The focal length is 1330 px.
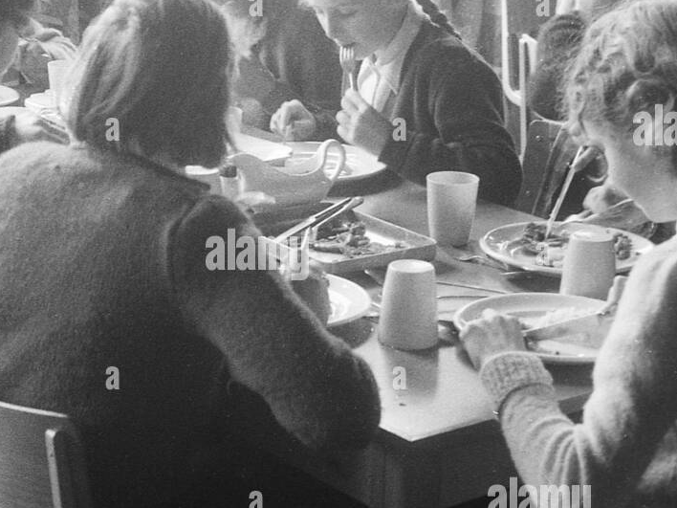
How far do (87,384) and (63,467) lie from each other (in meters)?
0.13

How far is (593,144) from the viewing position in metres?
1.39

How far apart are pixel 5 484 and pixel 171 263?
289mm

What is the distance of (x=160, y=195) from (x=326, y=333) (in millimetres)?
220

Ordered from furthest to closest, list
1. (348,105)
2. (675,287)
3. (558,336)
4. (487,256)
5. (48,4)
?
(48,4)
(348,105)
(487,256)
(558,336)
(675,287)

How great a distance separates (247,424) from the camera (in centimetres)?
156

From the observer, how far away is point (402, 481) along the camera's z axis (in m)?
1.39

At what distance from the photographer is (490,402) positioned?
1432 millimetres

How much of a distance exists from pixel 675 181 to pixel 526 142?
1246mm

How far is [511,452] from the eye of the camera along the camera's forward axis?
4.52 ft

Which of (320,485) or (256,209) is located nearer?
(320,485)

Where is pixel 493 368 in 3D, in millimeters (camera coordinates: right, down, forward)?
(164, 122, 1419)

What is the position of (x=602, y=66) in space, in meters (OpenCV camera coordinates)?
(0.26, -0.19, 1.35)

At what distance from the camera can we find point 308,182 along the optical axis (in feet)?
6.81

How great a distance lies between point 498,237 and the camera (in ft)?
6.40

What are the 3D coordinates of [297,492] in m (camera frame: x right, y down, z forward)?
(-0.05, 0.30, 1.65)

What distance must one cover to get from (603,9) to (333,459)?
2.86ft

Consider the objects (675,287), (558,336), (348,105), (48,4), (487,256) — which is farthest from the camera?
(48,4)

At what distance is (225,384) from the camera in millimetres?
1537

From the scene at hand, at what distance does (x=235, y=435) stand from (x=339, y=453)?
0.19m

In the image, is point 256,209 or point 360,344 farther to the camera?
point 256,209

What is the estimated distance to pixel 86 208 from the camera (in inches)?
53.5
